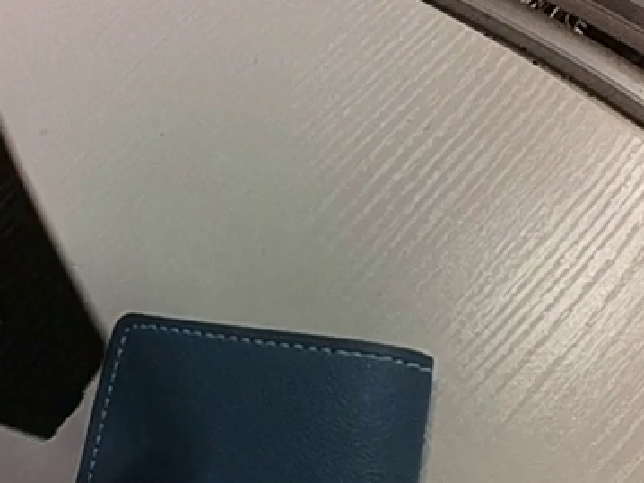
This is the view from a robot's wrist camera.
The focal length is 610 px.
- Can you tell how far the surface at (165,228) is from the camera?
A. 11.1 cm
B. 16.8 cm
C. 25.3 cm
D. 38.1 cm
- B
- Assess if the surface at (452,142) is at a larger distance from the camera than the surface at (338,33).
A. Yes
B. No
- B
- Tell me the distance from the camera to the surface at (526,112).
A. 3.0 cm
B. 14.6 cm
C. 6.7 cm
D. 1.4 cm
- B
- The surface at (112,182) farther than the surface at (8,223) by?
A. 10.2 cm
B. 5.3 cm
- A
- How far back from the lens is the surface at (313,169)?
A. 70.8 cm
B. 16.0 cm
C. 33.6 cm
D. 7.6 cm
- B
